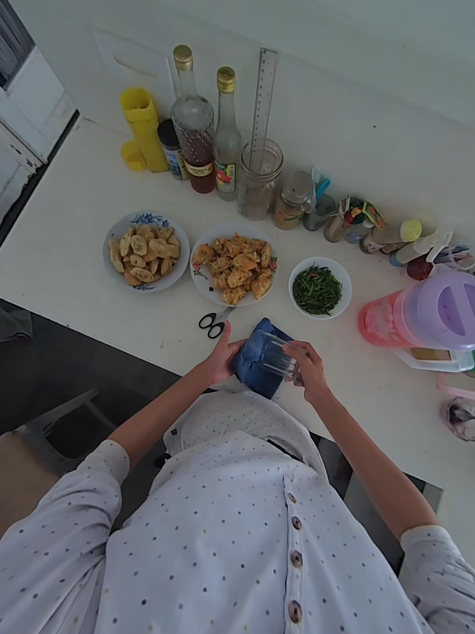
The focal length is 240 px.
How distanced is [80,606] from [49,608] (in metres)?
0.017

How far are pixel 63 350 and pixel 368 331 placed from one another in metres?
1.413

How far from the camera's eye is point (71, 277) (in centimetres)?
60.5

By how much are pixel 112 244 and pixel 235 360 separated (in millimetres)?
382

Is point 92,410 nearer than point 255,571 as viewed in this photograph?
No

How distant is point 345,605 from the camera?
17.7 centimetres

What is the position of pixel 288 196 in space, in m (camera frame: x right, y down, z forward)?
(0.109, -0.259, 0.519)

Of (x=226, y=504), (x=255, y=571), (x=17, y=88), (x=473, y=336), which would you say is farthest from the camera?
(x=17, y=88)

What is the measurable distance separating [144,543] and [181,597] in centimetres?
4.4

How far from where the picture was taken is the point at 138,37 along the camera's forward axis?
0.423m

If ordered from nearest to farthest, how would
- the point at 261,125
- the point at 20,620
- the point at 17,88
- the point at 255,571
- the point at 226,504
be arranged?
the point at 20,620, the point at 255,571, the point at 226,504, the point at 261,125, the point at 17,88

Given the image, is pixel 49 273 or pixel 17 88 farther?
pixel 17 88

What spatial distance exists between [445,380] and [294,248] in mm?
469

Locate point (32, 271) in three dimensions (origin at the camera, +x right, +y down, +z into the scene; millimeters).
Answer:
(-497, -109, 592)

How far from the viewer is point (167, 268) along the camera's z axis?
564 millimetres

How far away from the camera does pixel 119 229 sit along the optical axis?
0.579 meters

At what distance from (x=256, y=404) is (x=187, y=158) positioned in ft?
1.702

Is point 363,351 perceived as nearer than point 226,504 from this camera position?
No

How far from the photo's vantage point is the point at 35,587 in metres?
0.150

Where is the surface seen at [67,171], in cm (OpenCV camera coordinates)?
(-42.6, -36.3, 61.1)

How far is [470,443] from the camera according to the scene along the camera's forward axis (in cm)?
54.8

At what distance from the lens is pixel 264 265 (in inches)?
22.34

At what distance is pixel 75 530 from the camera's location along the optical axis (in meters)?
0.197
